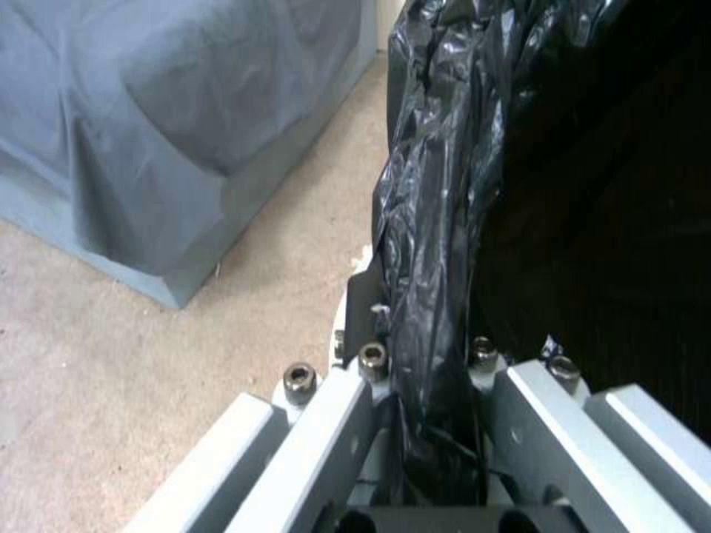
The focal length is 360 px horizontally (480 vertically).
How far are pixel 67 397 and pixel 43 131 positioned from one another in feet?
0.932

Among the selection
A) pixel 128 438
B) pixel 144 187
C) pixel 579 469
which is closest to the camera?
pixel 579 469

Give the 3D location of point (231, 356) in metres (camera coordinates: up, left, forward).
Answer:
(-0.091, 0.178, 0.519)

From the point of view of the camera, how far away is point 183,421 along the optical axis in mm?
472

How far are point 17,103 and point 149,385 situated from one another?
0.958 ft

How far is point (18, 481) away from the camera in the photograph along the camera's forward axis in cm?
45.0

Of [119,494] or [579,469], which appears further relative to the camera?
[119,494]

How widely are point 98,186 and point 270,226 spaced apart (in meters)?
0.300

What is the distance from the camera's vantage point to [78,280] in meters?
0.641

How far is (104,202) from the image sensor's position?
401 millimetres

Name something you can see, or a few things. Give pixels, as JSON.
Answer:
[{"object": "black liner bag", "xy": [437, 222]}]

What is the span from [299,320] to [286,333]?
0.025 meters

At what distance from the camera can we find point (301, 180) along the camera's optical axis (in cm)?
73.3

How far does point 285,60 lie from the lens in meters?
0.589

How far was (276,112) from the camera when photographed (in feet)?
1.940

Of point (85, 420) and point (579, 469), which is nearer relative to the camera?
point (579, 469)

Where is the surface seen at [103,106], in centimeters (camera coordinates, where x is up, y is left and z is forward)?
(12.7, 26.0, 37.0)

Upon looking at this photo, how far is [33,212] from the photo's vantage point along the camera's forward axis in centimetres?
61.7
